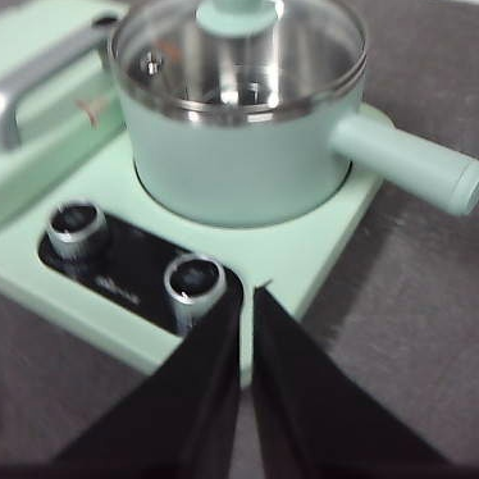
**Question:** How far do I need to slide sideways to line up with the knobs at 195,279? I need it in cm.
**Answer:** Roughly 2.6cm left for the knobs at 195,279.

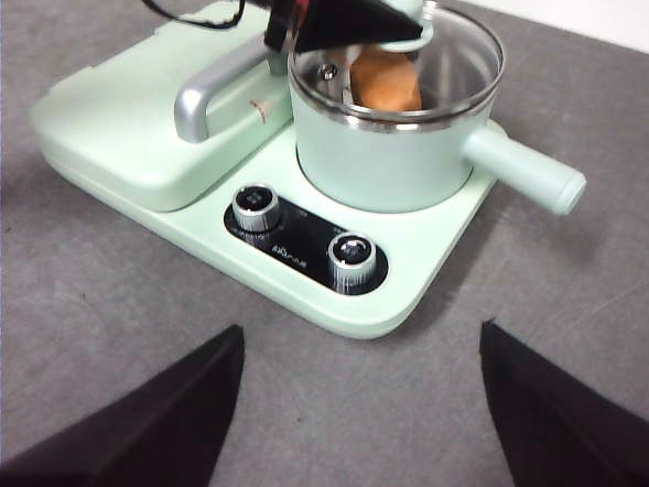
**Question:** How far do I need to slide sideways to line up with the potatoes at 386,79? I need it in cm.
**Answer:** Roughly 1.8cm right for the potatoes at 386,79.

